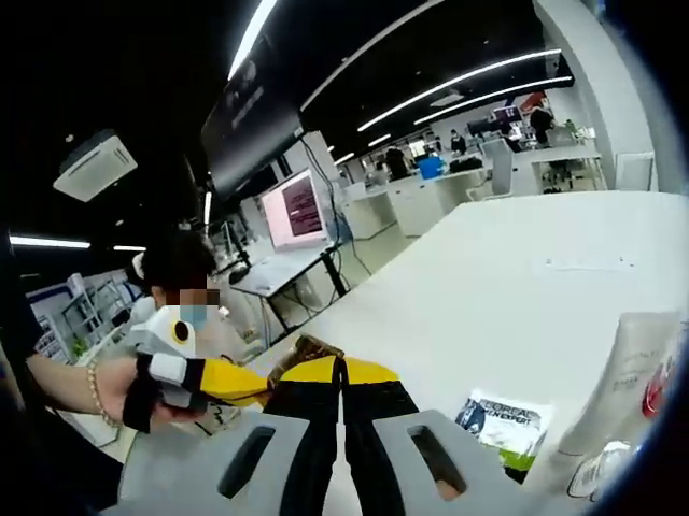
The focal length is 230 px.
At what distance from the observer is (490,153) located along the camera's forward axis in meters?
2.45

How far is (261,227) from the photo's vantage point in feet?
14.98

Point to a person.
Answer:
(178, 284)

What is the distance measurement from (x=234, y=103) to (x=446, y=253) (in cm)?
81.3

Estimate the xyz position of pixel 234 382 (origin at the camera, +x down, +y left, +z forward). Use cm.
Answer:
(8.3, 7.2, 12.6)

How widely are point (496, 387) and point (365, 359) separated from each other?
8.98 inches

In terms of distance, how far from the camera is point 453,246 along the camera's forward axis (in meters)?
0.63

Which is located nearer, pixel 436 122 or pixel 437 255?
pixel 437 255

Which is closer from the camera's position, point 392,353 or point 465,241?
point 392,353

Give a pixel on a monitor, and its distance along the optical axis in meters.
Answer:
(294, 206), 0.729 meters

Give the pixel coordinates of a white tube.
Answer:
[628, 372]

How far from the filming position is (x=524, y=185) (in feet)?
4.76

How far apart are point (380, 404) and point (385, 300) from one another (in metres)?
0.47

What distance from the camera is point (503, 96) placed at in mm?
3386

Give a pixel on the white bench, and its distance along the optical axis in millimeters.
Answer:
(517, 281), 357 millimeters

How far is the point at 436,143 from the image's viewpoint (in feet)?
16.09

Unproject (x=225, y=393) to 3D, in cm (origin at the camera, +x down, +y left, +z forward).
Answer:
(9.1, 7.8, 12.0)

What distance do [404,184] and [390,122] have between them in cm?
275.8

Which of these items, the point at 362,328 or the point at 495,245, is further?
the point at 495,245

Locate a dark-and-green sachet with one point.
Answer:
[505,424]

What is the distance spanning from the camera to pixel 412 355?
1.094 ft

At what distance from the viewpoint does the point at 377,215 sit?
3821 mm
